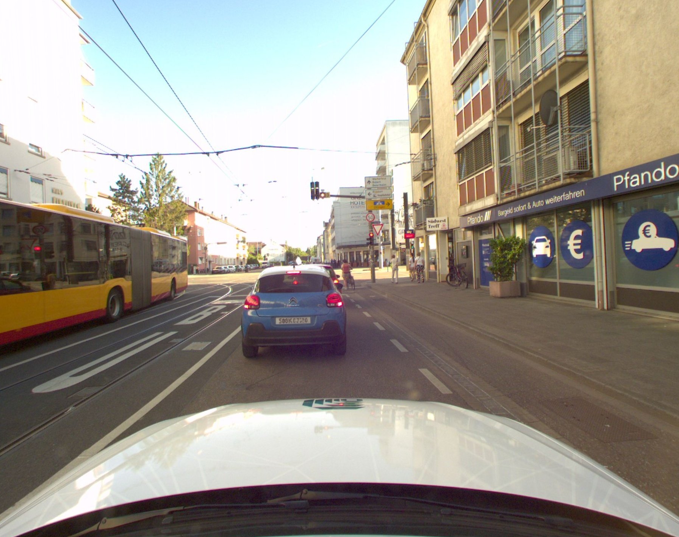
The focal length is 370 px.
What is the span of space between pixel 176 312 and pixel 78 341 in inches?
171

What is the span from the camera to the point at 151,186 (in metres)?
56.1

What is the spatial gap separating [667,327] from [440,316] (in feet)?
13.7

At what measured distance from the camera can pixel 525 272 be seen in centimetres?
1160

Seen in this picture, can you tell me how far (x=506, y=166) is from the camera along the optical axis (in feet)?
37.1

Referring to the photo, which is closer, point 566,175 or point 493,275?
point 566,175

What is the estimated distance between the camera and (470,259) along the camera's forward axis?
15598 mm

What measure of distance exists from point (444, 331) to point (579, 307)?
3.68m

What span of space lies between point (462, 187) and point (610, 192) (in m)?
7.13

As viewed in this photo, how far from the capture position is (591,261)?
29.6 ft

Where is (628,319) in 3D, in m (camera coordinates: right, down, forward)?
(5.43, 0.94, 7.15)

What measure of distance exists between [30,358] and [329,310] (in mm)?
5191

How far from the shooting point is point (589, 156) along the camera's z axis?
8693 millimetres

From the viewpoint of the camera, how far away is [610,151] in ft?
26.6

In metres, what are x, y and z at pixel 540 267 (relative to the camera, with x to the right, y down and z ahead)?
(6.28, -0.04, 11.78)

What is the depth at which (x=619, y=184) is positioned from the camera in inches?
290

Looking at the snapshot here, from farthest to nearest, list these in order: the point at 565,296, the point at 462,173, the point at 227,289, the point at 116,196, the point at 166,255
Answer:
the point at 116,196, the point at 227,289, the point at 166,255, the point at 462,173, the point at 565,296

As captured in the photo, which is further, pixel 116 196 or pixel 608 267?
pixel 116 196

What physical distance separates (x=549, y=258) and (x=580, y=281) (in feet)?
4.38

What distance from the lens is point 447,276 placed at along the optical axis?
16.6 metres

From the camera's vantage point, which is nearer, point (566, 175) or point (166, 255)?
point (566, 175)

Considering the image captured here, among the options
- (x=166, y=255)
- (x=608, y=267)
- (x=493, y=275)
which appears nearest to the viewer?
(x=608, y=267)

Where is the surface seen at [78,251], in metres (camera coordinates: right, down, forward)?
(-8.48, -0.55, 11.59)
